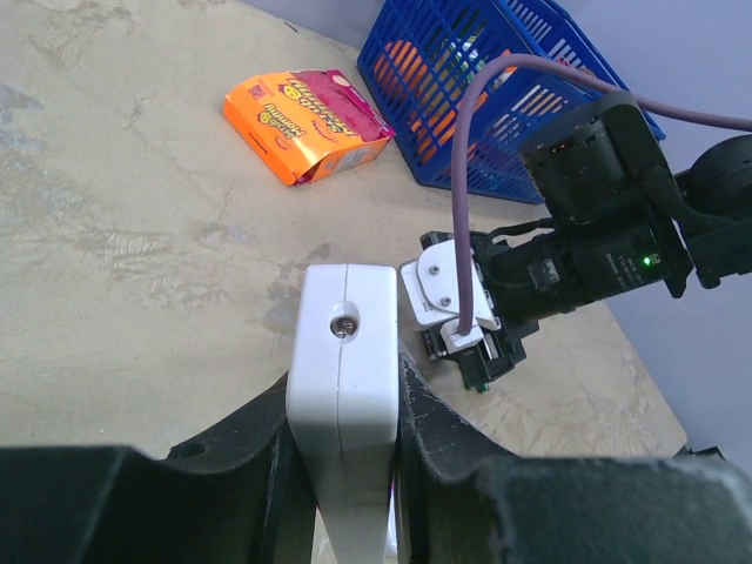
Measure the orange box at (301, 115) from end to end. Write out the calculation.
Physical size ~ 11.8 cm
Edge pixels: (265, 75), (348, 167)
Size in the image = sqrt((348 - 265)**2 + (167 - 75)**2) = 124 px
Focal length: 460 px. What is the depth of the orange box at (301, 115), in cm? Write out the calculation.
Depth = focal length * physical size / size in the image = 460 * 11.8 / 124 = 43.8 cm
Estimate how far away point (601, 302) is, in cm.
74.1
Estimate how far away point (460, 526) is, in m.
0.04
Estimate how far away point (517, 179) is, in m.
0.66
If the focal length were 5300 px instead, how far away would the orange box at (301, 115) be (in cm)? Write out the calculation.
Depth = focal length * physical size / size in the image = 5300 * 11.8 / 124 = 504.4 cm
